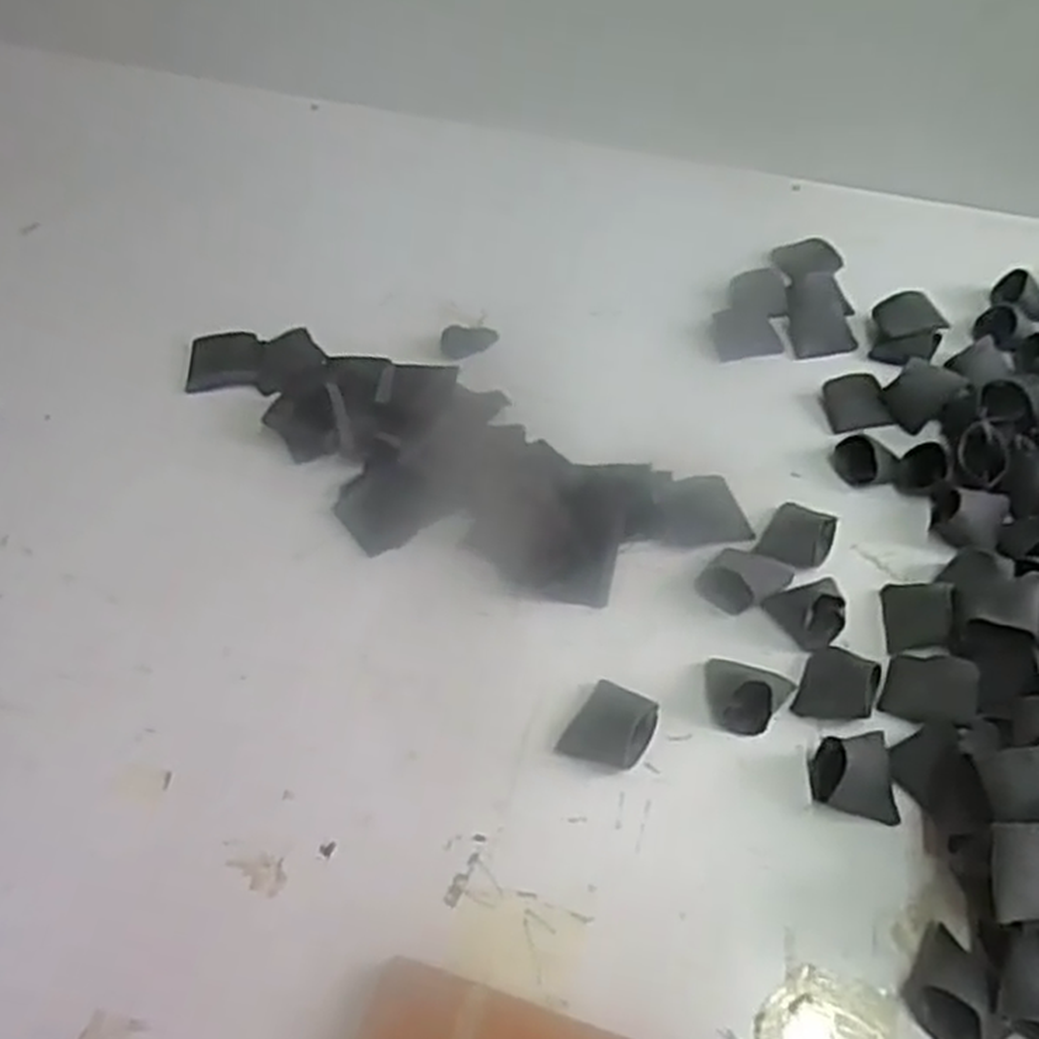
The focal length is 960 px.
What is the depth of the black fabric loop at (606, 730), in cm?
46.7
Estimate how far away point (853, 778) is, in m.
0.434
